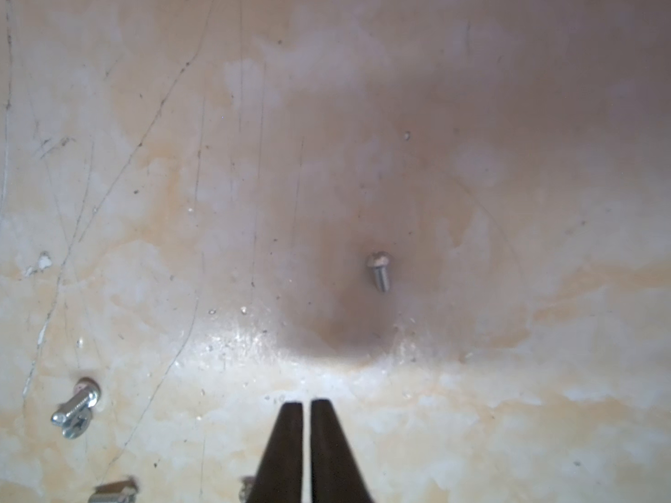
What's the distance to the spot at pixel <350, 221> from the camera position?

0.115 m.

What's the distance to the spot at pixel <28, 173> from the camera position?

0.107 m.

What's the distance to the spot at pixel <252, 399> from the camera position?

0.129 m.

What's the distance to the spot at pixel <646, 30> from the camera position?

0.106 m.

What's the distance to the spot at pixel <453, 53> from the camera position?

0.105 m.

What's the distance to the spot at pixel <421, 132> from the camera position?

0.109 m.

